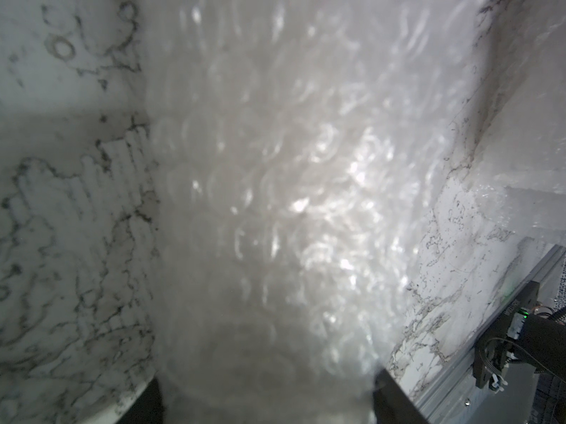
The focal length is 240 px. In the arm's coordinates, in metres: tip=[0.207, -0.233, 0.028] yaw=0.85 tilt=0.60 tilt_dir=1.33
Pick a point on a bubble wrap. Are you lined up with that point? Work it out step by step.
Bubble wrap: pixel (535, 170)
Where the gripper would land if lowered straight down: (242, 324)
Gap right in the image: about 0.213 m
Gap up in the image: about 0.062 m
Image right, in the arm's axes = (cos(yaw), sin(yaw)) = (cos(0.85), sin(0.85)) = (0.660, 0.751)
Image up, in the arm's axes = (-sin(yaw), cos(yaw)) = (-0.751, 0.660)
Move = gap right * image right + gap up * image up = 0.213 * (0.660, 0.751) + 0.062 * (-0.751, 0.660) = (0.094, 0.201) m
Goal = tip + move = (0.207, -0.233) + (0.094, 0.201) = (0.301, -0.032) m
Distance to move = sqrt(0.094^2 + 0.201^2) = 0.222 m
Lined up (within 0.02 m)? 0.222 >= 0.02, so no
